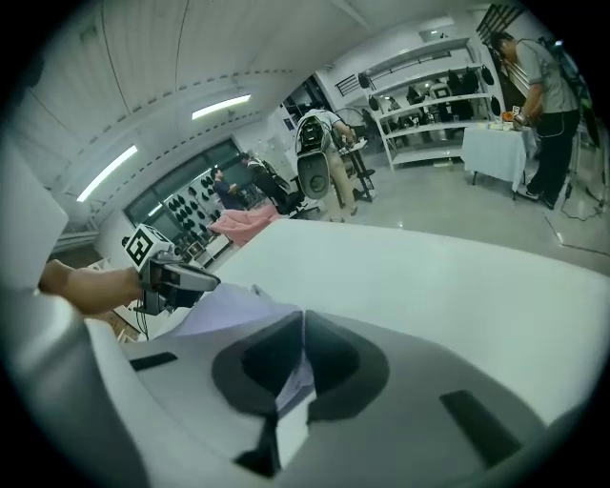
<question>Roughly how far is point (417, 221) from point (338, 216) in the actual scene (feet)? Number only.</question>
<answer>2.9</answer>
<question>From the camera's point of view, which is nearer: point (417, 221) or point (409, 149)?</question>
<answer>point (417, 221)</answer>
<question>Estimate, in the real 3D scene, the distance from point (429, 224) to point (409, 149). Use feet. Number only.</question>
<answer>7.9</answer>
<question>Depth check: is point (338, 216) in front of point (429, 224) from the camera's point of view? (yes/no)</question>
<answer>No.</answer>
<question>Find which of point (259, 145) and point (315, 162) lies farther from the camera.</question>
<answer>point (259, 145)</answer>
<question>Depth to point (257, 249), please. Use feet. Number only.</question>
<answer>1.2</answer>
